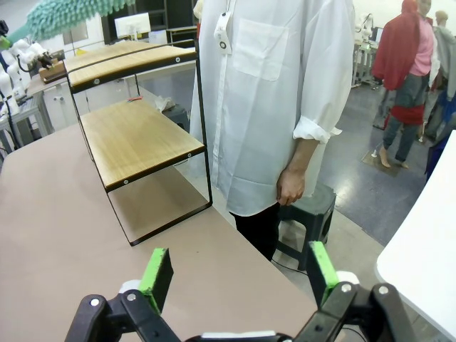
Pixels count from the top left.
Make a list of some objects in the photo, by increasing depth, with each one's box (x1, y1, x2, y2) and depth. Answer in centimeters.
teal fluffy duster: [26, 0, 135, 41]; 36.3 cm
white table: [376, 132, 456, 341]; 42.7 cm
white table: [0, 125, 316, 342]; 50.1 cm
dark green plastic stool: [277, 182, 336, 271]; 114.4 cm
mannequin: [373, 0, 440, 169]; 150.0 cm
red hoodie: [372, 0, 420, 90]; 150.4 cm
brown wooden box: [38, 60, 66, 83]; 185.5 cm
white monitor: [115, 13, 151, 38]; 444.1 cm

